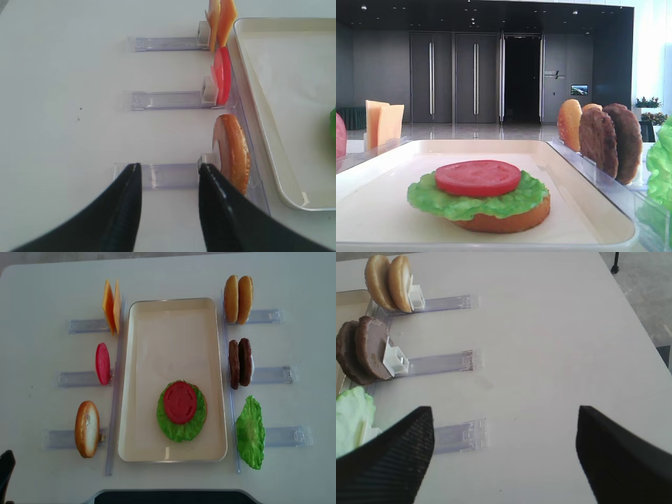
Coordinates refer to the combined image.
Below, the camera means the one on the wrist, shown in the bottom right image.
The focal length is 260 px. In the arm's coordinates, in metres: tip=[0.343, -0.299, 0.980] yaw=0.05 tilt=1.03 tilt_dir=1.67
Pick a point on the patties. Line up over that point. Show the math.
Patties: at (362, 352)
Going straight down, the gripper lands at: (517, 503)
Error right in the picture ≈ -0.185 m
Error up in the picture ≈ 0.155 m
Picture right, in the arm's axes = (cos(yaw), sin(yaw)) = (cos(0.05), sin(0.05)) = (0.999, 0.050)
Picture up, in the arm's axes = (-sin(yaw), cos(yaw)) = (-0.050, 0.999)
Move = error right × picture right + error up × picture up = -0.185 × (0.999, 0.050) + 0.155 × (-0.050, 0.999) = (-0.193, 0.146) m
Target = tip + move = (0.343, -0.299) + (-0.193, 0.146) = (0.150, -0.153) m
Length of the move = √((-0.193)² + 0.146²) = 0.242 m
Already lined up (within 0.02 m)? 0.242 ≥ 0.02, so no
